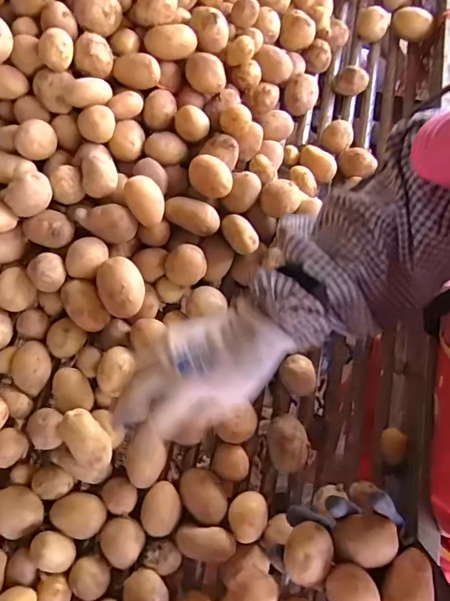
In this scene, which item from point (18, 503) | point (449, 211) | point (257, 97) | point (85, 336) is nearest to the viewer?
point (449, 211)

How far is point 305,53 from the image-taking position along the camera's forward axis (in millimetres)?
695

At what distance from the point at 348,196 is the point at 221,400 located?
20.8cm

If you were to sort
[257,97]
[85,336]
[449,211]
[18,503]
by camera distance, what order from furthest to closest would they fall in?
[257,97] → [85,336] → [18,503] → [449,211]

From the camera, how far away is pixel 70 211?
566mm

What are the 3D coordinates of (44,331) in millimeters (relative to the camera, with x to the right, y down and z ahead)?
(-213, 36, 554)

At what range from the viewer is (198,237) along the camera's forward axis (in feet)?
1.93

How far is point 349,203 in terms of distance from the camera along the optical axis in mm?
402

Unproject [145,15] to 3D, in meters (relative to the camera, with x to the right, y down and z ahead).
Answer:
(-0.101, -0.359, 0.594)

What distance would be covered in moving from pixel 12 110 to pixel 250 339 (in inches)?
17.45

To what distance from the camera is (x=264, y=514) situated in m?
0.49

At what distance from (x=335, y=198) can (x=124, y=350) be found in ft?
0.92

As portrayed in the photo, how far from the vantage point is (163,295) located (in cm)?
58.6

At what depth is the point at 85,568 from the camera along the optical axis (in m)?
0.47

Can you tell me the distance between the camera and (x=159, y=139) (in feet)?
1.95

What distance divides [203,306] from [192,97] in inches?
11.03

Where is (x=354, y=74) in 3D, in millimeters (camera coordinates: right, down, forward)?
(189, -329, 686)

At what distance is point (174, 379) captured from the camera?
39.6cm

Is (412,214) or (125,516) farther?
(125,516)

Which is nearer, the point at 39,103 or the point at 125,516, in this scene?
the point at 125,516

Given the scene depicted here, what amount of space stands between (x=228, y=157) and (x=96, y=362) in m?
0.30

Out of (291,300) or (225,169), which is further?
(225,169)

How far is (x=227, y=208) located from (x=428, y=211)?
271mm
